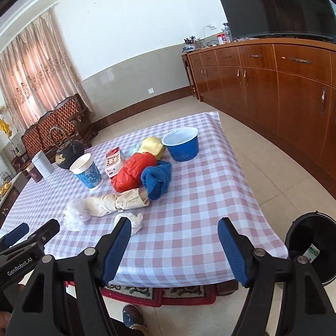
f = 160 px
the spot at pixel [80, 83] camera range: 2.145 metres
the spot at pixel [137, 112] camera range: 2.653 metres
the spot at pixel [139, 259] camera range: 0.209 metres
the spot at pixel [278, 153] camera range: 0.907 metres
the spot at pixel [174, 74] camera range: 2.369 metres
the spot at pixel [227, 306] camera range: 0.385 metres
